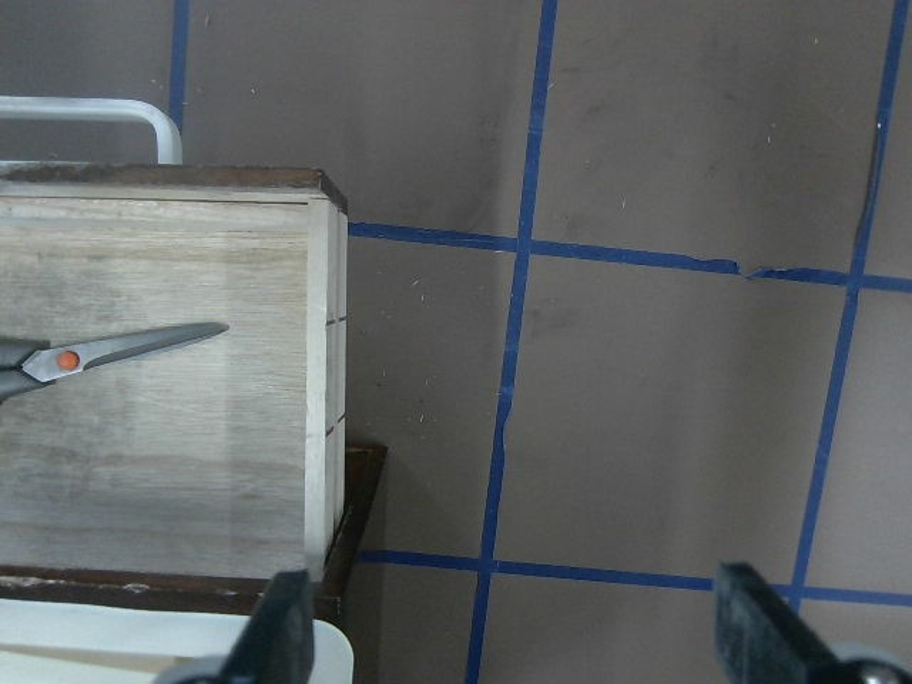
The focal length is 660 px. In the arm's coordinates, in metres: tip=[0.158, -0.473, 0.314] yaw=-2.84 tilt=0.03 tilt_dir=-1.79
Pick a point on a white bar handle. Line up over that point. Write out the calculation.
White bar handle: pixel (14, 107)
Spot straight below the gripper: (473, 389)
Gap right in the image ≈ -0.212 m
Gap up in the image ≈ 0.159 m
Image right, in the arm's axes = (cos(yaw), sin(yaw)) = (cos(-2.84), sin(-2.84)) = (-0.955, -0.297)
Image up, in the arm's axes = (-sin(yaw), cos(yaw)) = (0.297, -0.955)
Move = gap right × image right + gap up × image up = -0.212 × (-0.955, -0.297) + 0.159 × (0.297, -0.955) = (0.250, -0.089) m
Target = tip + move = (0.158, -0.473) + (0.250, -0.089) = (0.408, -0.562) m
Length of the move = √(0.250² + (-0.089)²) = 0.265 m
Lined up to begin with (within 0.02 m)? 0.265 ≥ 0.02, so no
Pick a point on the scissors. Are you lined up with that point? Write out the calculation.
Scissors: pixel (33, 364)
Spot straight below the gripper: (473, 389)
Gap right in the image ≈ -0.231 m
Gap up in the image ≈ 0.038 m
Image right, in the arm's axes = (cos(yaw), sin(yaw)) = (cos(-2.84), sin(-2.84)) = (-0.955, -0.297)
Image up, in the arm's axes = (-sin(yaw), cos(yaw)) = (0.297, -0.955)
Move = gap right × image right + gap up × image up = -0.231 × (-0.955, -0.297) + 0.038 × (0.297, -0.955) = (0.232, 0.032) m
Target = tip + move = (0.158, -0.473) + (0.232, 0.032) = (0.390, -0.441) m
Length of the move = √(0.232² + 0.032²) = 0.234 m
Lined up (within 0.02 m)? 0.234 ≥ 0.02, so no
